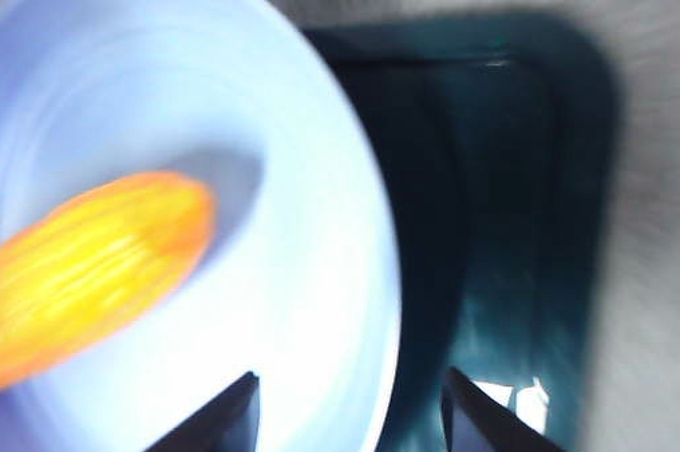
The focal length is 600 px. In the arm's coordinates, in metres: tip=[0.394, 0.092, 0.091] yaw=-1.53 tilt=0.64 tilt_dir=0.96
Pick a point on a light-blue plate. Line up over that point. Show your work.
Light-blue plate: at (300, 193)
Going straight down, the gripper lands at: (452, 348)
Error right in the picture ≈ -0.045 m
Error up in the picture ≈ 0.045 m
Picture right, in the arm's axes = (cos(yaw), sin(yaw)) = (cos(-1.53), sin(-1.53)) = (0.041, -0.999)
Picture up, in the arm's axes = (-sin(yaw), cos(yaw)) = (0.999, 0.041)
Move = error right · picture right + error up · picture up = -0.045 · (0.041, -0.999) + 0.045 · (0.999, 0.041) = (0.043, 0.047) m
Target = tip + move = (0.394, 0.092) + (0.043, 0.047) = (0.437, 0.139) m
Distance to move = √(0.043² + 0.047²) = 0.064 m
Already lined up (within 0.02 m)? 0.064 ≥ 0.02, so no
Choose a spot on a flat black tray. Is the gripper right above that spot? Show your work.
Flat black tray: at (499, 193)
Going straight down, the gripper lands at: (452, 348)
Error right in the picture ≈ 0.014 m
Error up in the picture ≈ 0.044 m
Picture right, in the arm's axes = (cos(yaw), sin(yaw)) = (cos(-1.53), sin(-1.53)) = (0.041, -0.999)
Picture up, in the arm's axes = (-sin(yaw), cos(yaw)) = (0.999, 0.041)
Move = error right · picture right + error up · picture up = 0.014 · (0.041, -0.999) + 0.044 · (0.999, 0.041) = (0.045, -0.012) m
Target = tip + move = (0.394, 0.092) + (0.045, -0.012) = (0.439, 0.080) m
Distance to move = √(0.045² + (-0.012)²) = 0.047 m
Lined up (within 0.02 m)? 0.047 ≥ 0.02, so no
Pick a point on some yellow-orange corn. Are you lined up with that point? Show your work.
Yellow-orange corn: at (59, 278)
Going straight down, the gripper lands at: (452, 348)
Error right in the picture ≈ -0.102 m
Error up in the picture ≈ 0.018 m
Picture right, in the arm's axes = (cos(yaw), sin(yaw)) = (cos(-1.53), sin(-1.53)) = (0.041, -0.999)
Picture up, in the arm's axes = (-sin(yaw), cos(yaw)) = (0.999, 0.041)
Move = error right · picture right + error up · picture up = -0.102 · (0.041, -0.999) + 0.018 · (0.999, 0.041) = (0.014, 0.103) m
Target = tip + move = (0.394, 0.092) + (0.014, 0.103) = (0.408, 0.195) m
Distance to move = √(0.014² + 0.103²) = 0.104 m
Lined up (within 0.02 m)? 0.104 ≥ 0.02, so no
